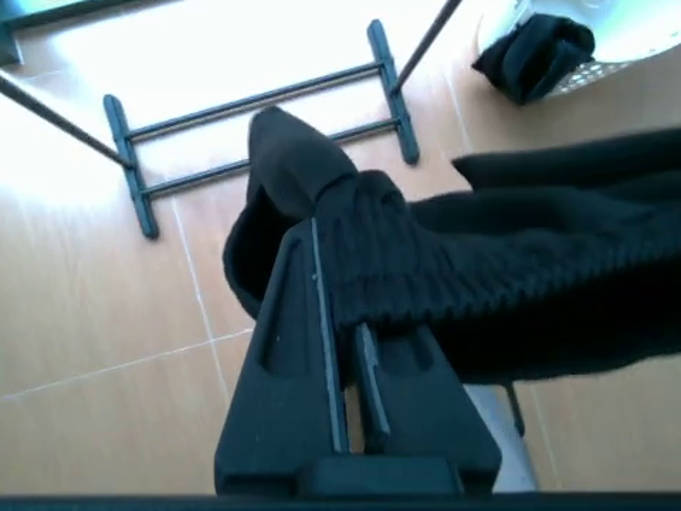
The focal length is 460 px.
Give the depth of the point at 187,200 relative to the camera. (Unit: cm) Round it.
Along the camera's viewing axis, the point at 187,200 is 122 centimeters out.

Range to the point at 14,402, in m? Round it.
The point at 14,402 sits 1.15 meters from the camera.

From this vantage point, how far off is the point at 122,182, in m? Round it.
The range from the camera to the point at 122,182 is 1.19 meters.

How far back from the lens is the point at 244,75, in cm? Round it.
The point at 244,75 lies at roughly 123 centimeters from the camera.

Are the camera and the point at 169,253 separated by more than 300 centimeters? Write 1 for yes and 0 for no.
0

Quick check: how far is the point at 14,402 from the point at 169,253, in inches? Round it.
The distance of the point at 14,402 from the point at 169,253 is about 23 inches.

